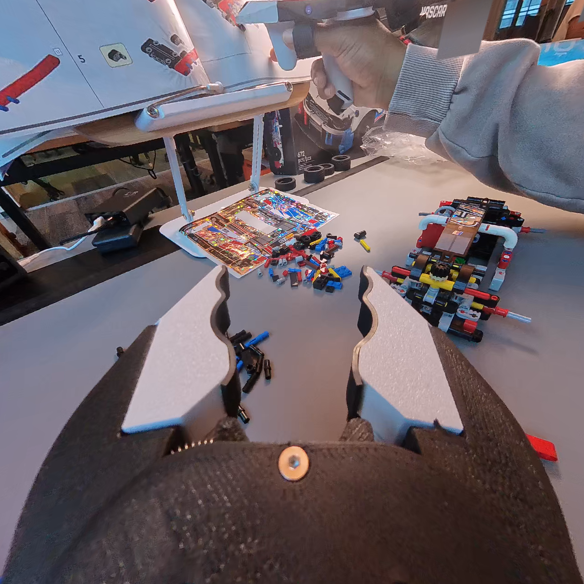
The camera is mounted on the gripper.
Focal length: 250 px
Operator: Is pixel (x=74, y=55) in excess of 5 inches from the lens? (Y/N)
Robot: Y
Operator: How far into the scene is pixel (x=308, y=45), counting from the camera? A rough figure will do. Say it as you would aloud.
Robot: eleven inches
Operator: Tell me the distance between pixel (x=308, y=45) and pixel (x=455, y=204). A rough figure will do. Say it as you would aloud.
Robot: nine inches
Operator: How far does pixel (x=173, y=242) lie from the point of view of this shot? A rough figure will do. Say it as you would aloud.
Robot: sixteen inches
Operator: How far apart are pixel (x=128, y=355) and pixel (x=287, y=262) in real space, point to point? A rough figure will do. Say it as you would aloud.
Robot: ten inches
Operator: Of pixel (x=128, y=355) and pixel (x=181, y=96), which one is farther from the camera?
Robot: pixel (x=181, y=96)
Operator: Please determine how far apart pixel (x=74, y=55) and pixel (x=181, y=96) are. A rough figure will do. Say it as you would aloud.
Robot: three inches
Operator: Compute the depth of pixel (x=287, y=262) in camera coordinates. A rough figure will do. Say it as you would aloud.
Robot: thirteen inches
